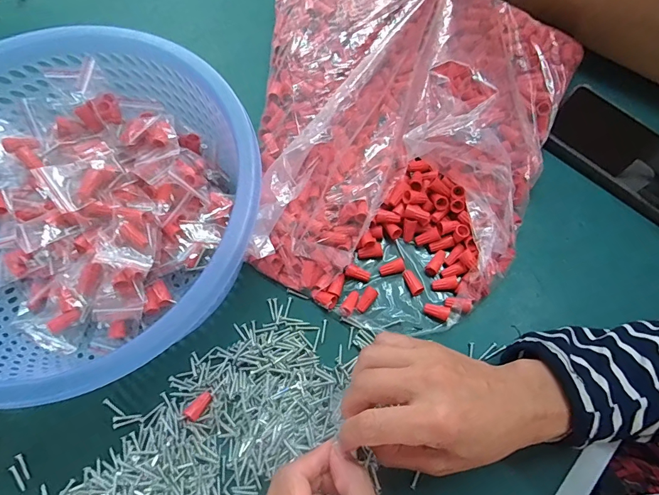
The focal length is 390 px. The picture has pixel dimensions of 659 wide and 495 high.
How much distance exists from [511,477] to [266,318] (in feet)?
0.77

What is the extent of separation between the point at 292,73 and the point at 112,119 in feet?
0.54

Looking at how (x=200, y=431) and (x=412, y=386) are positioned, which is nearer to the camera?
(x=412, y=386)

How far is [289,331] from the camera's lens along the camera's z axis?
0.34 m

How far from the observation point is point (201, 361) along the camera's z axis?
1.110 feet

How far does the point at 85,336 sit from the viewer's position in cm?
35.7

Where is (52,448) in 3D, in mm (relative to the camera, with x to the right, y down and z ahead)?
(-217, 161, 330)

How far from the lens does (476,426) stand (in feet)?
0.69

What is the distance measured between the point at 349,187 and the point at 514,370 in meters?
0.20

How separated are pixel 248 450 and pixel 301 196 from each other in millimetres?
212

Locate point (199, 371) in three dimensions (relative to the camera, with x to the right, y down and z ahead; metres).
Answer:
(-0.105, 0.104, 0.335)

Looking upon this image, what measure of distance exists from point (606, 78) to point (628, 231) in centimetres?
17.1

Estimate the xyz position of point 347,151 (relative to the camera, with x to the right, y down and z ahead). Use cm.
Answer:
(1.9, -8.8, 37.7)

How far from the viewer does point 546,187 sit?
35.9 centimetres

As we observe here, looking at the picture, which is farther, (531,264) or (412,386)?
(531,264)

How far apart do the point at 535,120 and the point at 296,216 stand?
0.23 metres

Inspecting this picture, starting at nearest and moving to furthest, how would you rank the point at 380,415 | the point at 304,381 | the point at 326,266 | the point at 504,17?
1. the point at 380,415
2. the point at 304,381
3. the point at 326,266
4. the point at 504,17

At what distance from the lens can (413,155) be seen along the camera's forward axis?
1.079 ft

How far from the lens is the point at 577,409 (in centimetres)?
22.4

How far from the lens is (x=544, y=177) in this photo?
0.36 m

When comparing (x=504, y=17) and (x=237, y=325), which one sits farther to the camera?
(x=504, y=17)

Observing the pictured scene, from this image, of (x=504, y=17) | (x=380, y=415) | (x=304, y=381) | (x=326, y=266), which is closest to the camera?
(x=380, y=415)

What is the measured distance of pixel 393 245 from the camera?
358 millimetres
